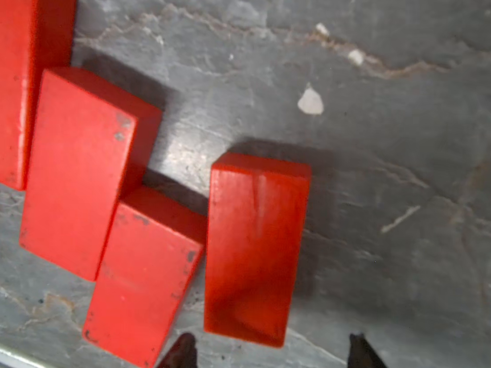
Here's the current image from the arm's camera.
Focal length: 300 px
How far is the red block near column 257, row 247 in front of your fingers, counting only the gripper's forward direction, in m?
~0.010 meters
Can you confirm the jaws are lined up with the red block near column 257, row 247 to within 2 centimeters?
No
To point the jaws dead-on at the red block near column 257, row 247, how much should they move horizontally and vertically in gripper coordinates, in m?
0.006 meters left / 0.029 meters up
